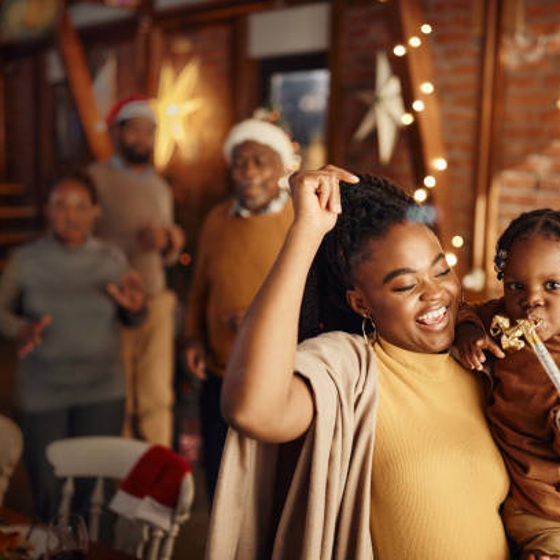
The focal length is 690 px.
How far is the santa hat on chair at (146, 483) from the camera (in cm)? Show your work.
Opposite edges: (172, 450), (135, 521)
Physical size ≈ 21.6 cm
Size in pixels = √((172 − 135)² + (521 − 450)²) = 80 px
Distance from the camera = focal length × physical size ÷ size in pixels = 690 × 21.6 ÷ 80 = 186.3 cm
